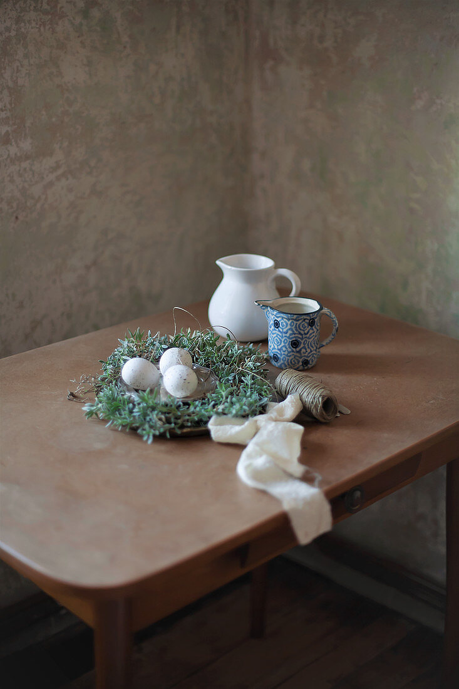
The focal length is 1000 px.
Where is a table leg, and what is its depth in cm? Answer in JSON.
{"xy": [258, 600], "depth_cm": 216.4}
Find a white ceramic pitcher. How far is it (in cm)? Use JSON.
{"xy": [245, 294], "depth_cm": 187.6}
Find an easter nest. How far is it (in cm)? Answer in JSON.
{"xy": [169, 410], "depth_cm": 157.1}
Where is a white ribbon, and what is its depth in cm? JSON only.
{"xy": [277, 463], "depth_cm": 147.6}
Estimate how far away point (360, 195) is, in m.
2.180
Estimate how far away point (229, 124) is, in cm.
239.3
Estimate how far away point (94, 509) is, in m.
1.402
